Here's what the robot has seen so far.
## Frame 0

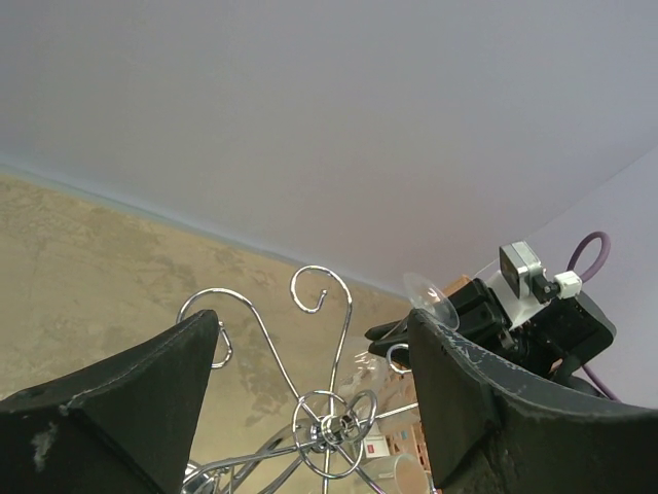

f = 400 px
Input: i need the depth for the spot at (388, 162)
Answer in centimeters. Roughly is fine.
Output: Approximately 73 cm.
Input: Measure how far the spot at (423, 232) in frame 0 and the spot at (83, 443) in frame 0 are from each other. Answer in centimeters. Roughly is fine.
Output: Approximately 88 cm.
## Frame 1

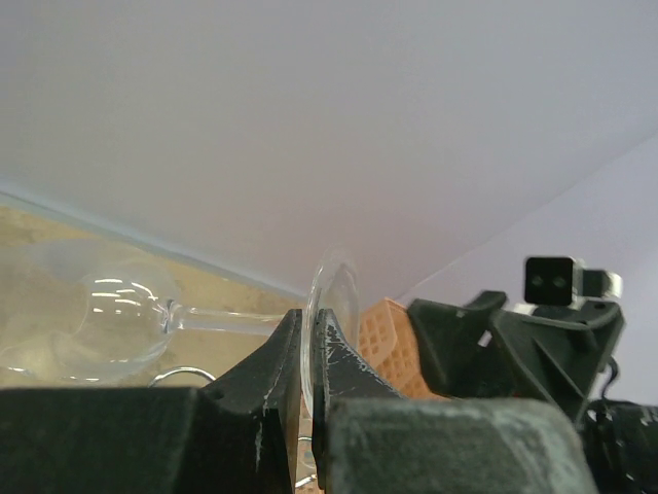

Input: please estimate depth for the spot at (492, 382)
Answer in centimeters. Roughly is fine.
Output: Approximately 27 cm.
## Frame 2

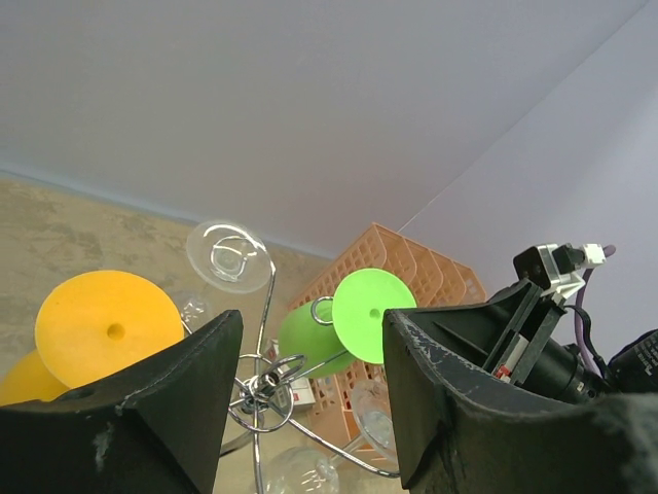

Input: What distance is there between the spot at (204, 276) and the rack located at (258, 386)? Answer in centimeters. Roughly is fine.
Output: Approximately 9 cm.
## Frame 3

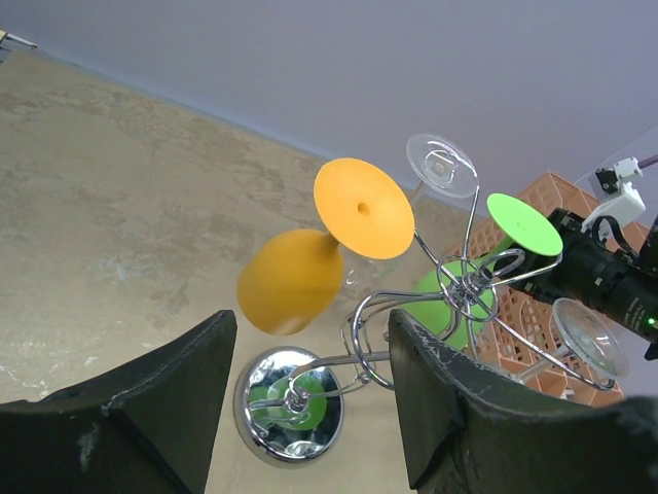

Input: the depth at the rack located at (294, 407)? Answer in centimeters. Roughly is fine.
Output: Approximately 49 cm.
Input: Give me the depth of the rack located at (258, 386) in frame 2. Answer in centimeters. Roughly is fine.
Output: Approximately 26 cm.
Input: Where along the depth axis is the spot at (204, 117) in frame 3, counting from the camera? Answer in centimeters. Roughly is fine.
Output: Approximately 72 cm.
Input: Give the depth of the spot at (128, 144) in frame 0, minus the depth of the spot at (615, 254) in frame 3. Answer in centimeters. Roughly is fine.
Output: 23 cm.
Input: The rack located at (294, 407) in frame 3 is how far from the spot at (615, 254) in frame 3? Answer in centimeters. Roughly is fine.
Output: Approximately 39 cm.
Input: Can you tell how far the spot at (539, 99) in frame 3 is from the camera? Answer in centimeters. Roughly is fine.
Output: Approximately 78 cm.
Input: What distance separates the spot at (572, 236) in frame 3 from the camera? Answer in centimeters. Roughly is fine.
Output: Approximately 40 cm.
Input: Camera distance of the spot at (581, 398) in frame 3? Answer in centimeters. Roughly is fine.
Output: Approximately 72 cm.
